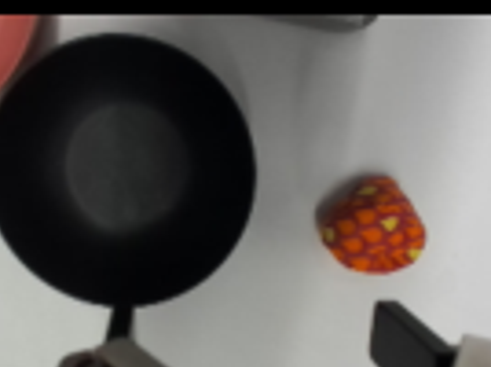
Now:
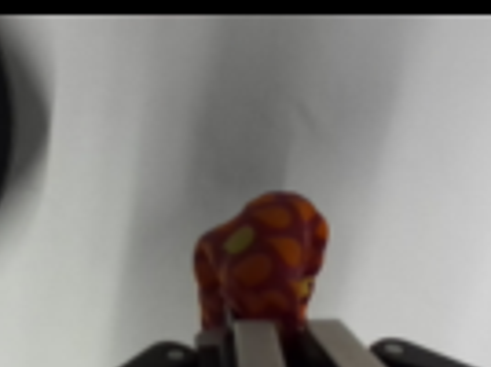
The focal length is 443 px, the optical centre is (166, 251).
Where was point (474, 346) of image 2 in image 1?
out of view
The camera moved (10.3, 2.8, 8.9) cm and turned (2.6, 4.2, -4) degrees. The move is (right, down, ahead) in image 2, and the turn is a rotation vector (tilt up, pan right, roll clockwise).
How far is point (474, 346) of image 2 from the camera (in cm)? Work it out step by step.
In image 1: out of view, so can't triangulate
Depth ~ 29.5 cm
